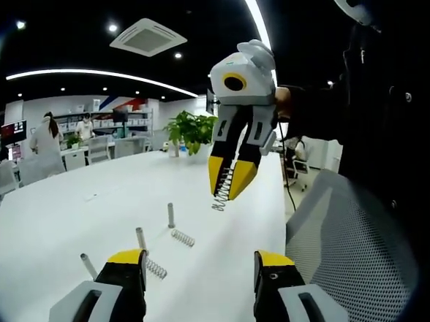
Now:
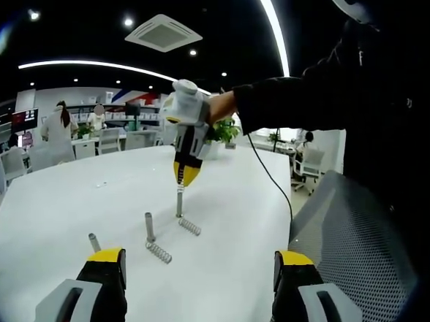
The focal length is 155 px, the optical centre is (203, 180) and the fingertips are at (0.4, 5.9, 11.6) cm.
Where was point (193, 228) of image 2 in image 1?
[186, 239]
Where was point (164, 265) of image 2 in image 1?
[160, 280]
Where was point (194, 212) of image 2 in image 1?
[187, 222]
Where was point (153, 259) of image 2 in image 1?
[148, 274]
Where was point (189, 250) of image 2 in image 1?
[183, 263]
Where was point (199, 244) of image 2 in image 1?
[193, 255]
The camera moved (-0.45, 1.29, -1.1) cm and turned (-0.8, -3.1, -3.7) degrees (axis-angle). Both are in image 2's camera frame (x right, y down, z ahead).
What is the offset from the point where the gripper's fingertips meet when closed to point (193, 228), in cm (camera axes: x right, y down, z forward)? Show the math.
Same point in image 1: (186, 239)
Lens distortion: small
Corrected for the turn = (186, 239) rotated by (0.8, 3.1, 3.7) degrees = (191, 235)
Shift in y = 235 − 228 = 7 px, too small to triangulate
Depth by eye ≈ 30.3 cm
Right of the camera ≈ -2.0 cm
Down from the camera ≈ 9.7 cm
From the fingertips = (right, down, depth) − fingertips = (-2.0, 9.7, 30.3) − (0.4, 5.9, 11.6) = (-2.4, 3.8, 18.7) cm
Between the fingers? no
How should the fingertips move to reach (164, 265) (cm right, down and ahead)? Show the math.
Same point in image 1: (160, 280)
Lens distortion: too large to triangulate
Depth by eye ≈ 21.0 cm
Right of the camera ≈ -6.0 cm
Down from the camera ≈ 13.1 cm
From the fingertips = (right, down, depth) − fingertips = (-6.0, 13.1, 21.0) − (0.4, 5.9, 11.6) = (-6.4, 7.2, 9.4) cm
Between the fingers? no
